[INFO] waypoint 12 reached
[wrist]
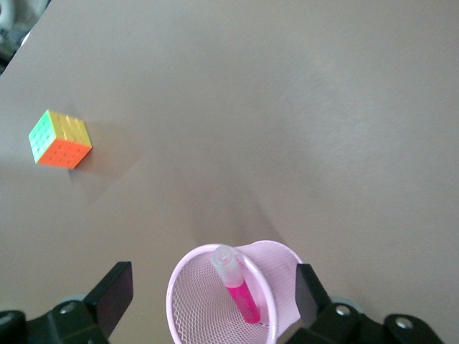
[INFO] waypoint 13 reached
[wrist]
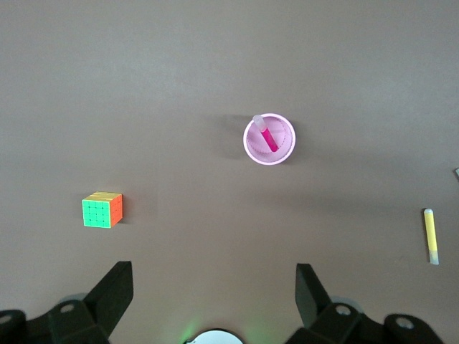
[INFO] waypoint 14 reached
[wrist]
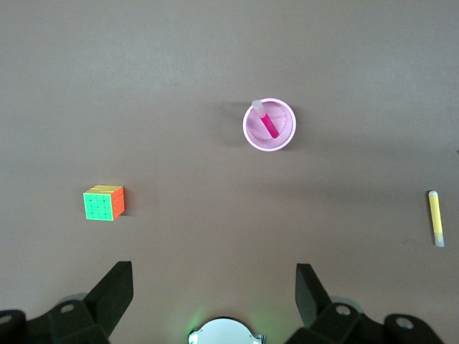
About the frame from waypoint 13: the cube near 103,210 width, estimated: 3.2 in.
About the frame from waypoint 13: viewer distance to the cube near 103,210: 22.4 in.
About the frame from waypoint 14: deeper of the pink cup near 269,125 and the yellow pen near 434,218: The yellow pen.
